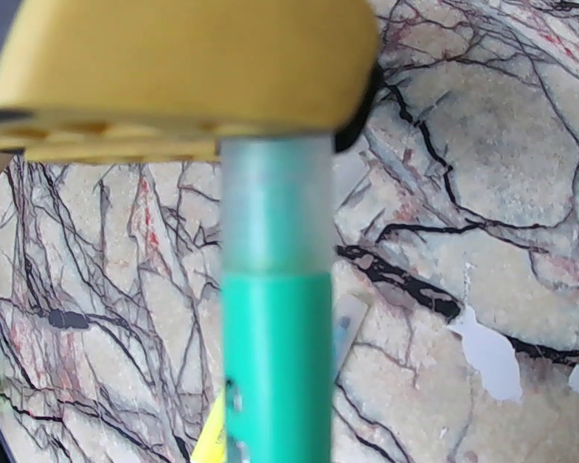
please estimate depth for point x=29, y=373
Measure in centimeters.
The z-distance from the camera to point x=29, y=373 is 32.5 centimeters.
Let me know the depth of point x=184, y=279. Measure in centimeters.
Looking through the camera, point x=184, y=279 is about 30.4 centimeters away.
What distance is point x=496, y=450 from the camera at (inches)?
The depth of point x=496, y=450 is 7.3 inches.
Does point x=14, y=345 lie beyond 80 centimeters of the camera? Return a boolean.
false
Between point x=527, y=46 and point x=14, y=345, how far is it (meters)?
The segment joining point x=14, y=345 and point x=527, y=46 has a length of 0.436 meters.
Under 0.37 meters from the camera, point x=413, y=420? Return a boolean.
true
